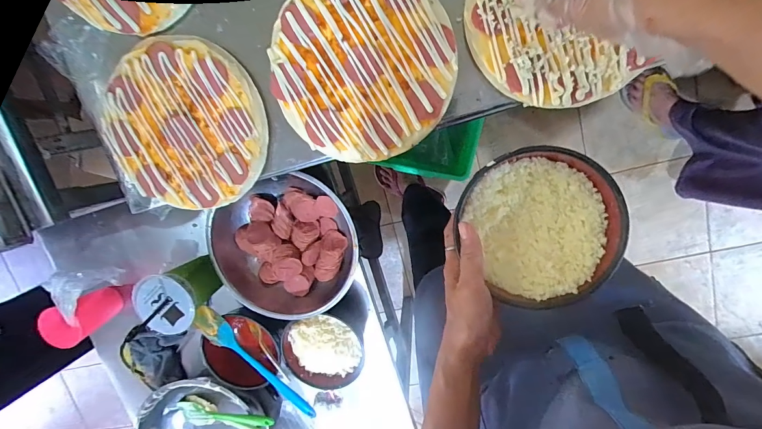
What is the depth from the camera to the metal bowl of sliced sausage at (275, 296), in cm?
59.2
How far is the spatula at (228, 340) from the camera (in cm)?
61.4
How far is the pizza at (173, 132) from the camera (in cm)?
42.9
